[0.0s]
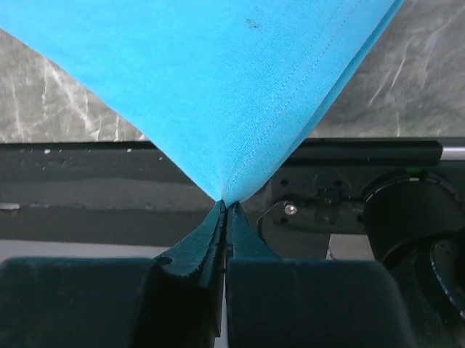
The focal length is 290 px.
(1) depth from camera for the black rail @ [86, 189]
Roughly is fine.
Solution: ~11 in
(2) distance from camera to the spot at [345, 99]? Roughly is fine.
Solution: ~7 in
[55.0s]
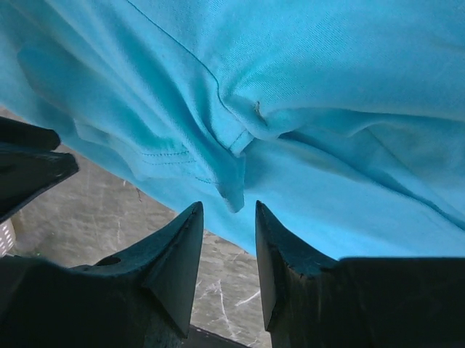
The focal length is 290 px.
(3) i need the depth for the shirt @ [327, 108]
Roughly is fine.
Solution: ~5 in
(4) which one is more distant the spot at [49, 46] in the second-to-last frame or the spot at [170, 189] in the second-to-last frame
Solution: the spot at [170, 189] in the second-to-last frame
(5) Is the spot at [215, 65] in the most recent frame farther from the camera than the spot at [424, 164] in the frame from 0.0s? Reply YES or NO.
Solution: NO
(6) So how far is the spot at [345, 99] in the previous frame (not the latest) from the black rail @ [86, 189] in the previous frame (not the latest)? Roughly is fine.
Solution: ~9 in
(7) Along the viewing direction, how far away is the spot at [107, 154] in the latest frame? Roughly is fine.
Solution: ~8 in
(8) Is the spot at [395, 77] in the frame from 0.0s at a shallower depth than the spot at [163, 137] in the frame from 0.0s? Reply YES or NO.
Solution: YES
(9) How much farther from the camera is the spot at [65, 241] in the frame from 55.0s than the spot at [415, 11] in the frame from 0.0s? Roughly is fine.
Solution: 8 in
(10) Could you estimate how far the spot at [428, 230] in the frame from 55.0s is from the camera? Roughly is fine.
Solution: ~7 in
